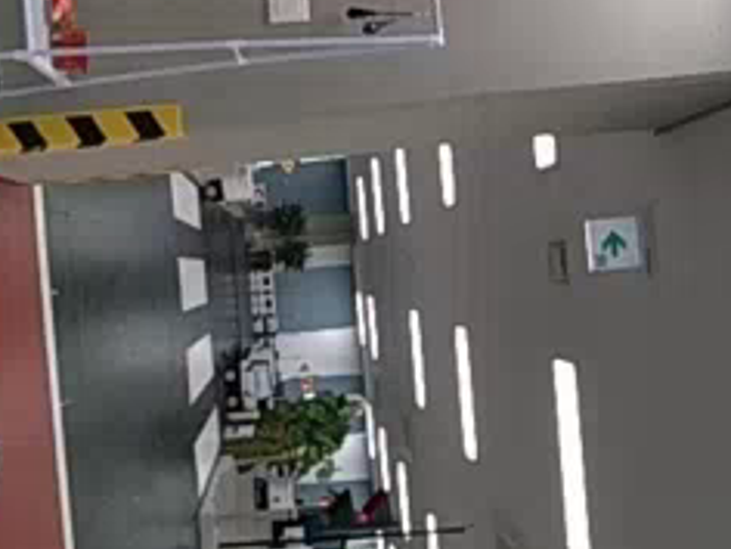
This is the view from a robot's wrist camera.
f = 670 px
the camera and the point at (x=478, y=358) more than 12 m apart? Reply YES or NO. NO
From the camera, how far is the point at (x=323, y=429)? About 8.93 m
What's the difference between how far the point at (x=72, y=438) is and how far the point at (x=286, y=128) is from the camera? About 0.96 m
